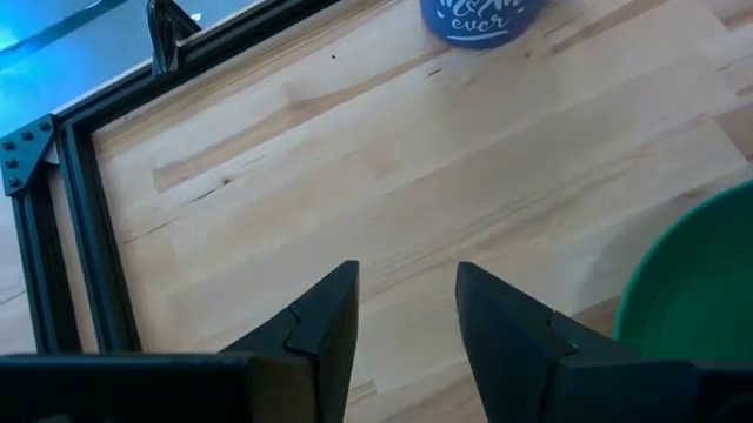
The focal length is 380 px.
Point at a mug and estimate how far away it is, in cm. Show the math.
Location: (477, 24)
Endpoints: (426, 24), (531, 24)
Size in pixels = 531 - 426 = 105 px
Real size ≈ 8.1 cm
Depth = focal length * real size / size in pixels = 380 * 8.1 / 105 = 29.3 cm
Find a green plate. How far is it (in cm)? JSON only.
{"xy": [686, 307], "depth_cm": 24.5}
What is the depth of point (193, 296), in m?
0.322
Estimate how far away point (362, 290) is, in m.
0.296
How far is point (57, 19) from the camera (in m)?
1.633
